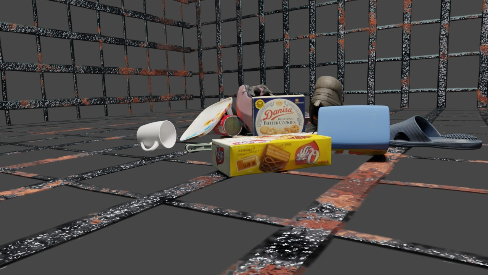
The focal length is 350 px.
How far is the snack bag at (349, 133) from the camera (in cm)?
85.4
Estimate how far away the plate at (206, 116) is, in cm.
117.2
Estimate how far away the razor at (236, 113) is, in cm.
123.6
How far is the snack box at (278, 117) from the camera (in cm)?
97.5
